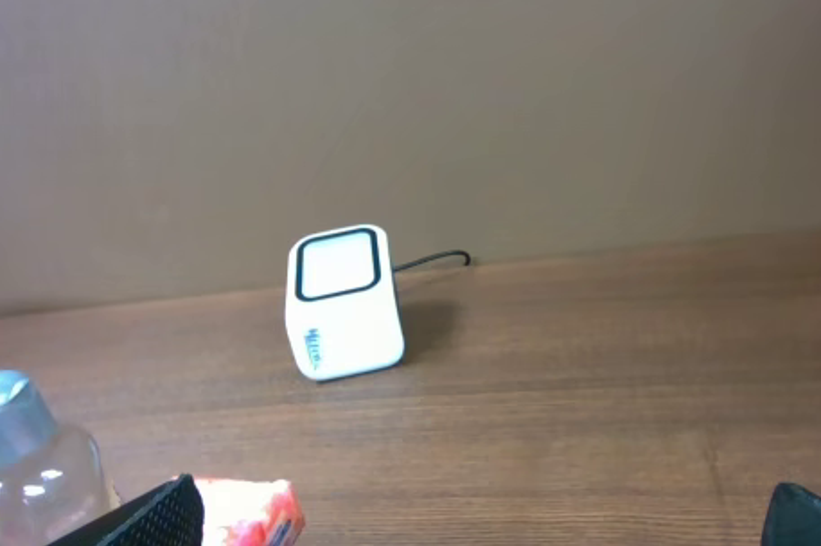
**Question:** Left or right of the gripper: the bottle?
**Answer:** With the gripper as reference, the bottle sits to the left.

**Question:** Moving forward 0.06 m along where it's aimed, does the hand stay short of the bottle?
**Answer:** yep

